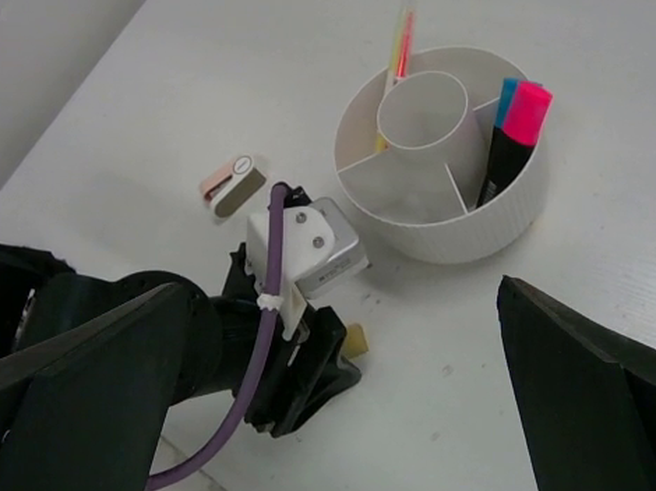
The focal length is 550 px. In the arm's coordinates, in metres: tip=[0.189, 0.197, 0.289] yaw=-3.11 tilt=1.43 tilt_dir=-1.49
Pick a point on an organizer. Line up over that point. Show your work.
Organizer: at (412, 190)
Going straight down, the gripper lands at: (503, 444)
Offset right in the picture ≈ -0.032 m
Offset up in the picture ≈ 0.166 m
Picture right, in the arm's axes = (cos(yaw), sin(yaw)) = (cos(-3.11), sin(-3.11)) = (-1.000, -0.032)
Picture up, in the arm's axes = (-sin(yaw), cos(yaw)) = (0.032, -1.000)
Move = offset right · picture right + offset up · picture up = -0.032 · (-1.000, -0.032) + 0.166 · (0.032, -1.000) = (0.037, -0.165) m
Target = tip + move = (0.189, 0.197) + (0.037, -0.165) = (0.226, 0.032) m
Length of the move = √(0.037² + (-0.165)²) = 0.169 m
Lined up before moving (within 0.02 m)? 0.169 ≥ 0.02, so no
